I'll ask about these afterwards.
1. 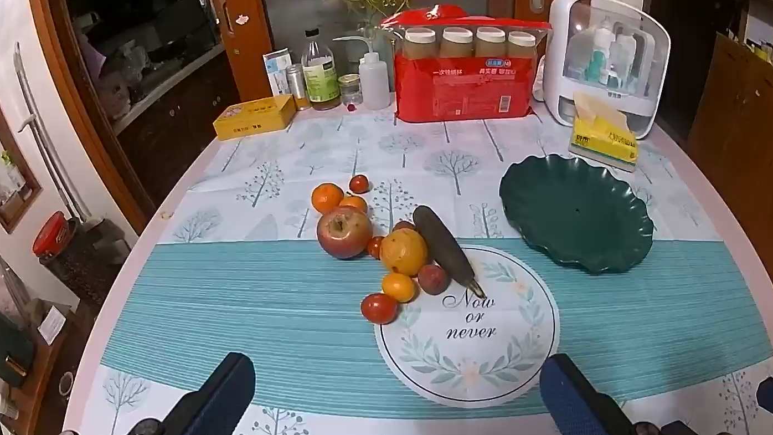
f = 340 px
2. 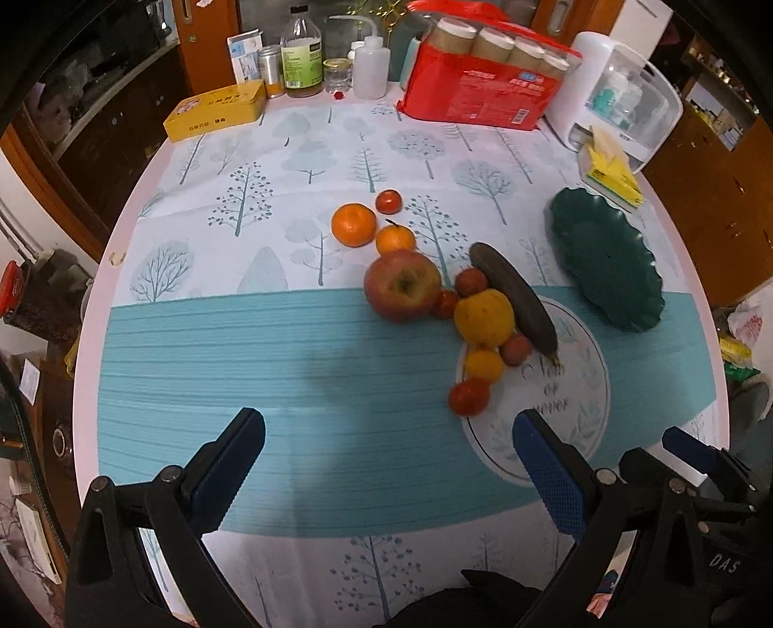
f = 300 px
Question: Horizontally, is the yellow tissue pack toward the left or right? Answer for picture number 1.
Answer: right

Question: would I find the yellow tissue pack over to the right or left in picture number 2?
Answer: left

